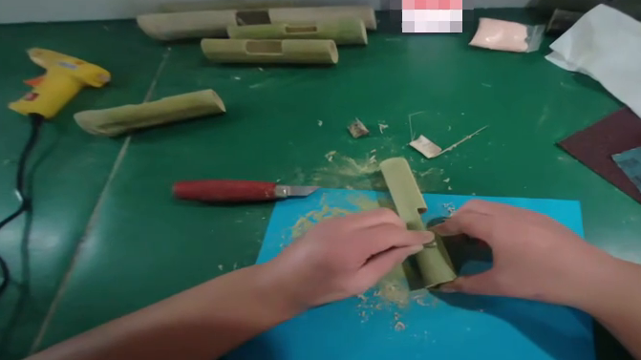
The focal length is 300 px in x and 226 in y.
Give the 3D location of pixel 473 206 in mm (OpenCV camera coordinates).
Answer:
(116, 24, 218)

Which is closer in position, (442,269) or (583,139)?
(442,269)

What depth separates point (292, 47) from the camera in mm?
432

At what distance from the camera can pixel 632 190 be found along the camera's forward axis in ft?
0.73

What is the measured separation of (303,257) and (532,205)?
8.30 inches

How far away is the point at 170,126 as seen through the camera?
45.0cm

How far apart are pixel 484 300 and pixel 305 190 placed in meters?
0.22

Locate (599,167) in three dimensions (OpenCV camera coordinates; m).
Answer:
(0.272, -0.026, 0.246)

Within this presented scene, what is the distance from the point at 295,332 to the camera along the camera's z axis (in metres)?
0.24

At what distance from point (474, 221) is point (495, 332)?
0.414ft

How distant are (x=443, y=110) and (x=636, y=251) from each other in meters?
0.28

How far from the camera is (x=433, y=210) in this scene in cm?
27.6

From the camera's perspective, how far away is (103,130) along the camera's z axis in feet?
1.43

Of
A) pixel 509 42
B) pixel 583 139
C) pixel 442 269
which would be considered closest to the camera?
pixel 442 269

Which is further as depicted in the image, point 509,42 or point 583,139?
point 509,42

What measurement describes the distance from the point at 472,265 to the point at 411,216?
0.259 ft

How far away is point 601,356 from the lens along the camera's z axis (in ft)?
0.49

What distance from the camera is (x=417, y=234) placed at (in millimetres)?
221

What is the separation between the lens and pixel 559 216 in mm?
227

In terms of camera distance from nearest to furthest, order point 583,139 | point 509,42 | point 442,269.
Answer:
point 442,269 < point 583,139 < point 509,42

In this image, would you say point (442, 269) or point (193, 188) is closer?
point (442, 269)

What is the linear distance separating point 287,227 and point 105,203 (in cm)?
19.7

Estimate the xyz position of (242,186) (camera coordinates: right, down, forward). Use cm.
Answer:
(-6.8, 1.2, 33.5)
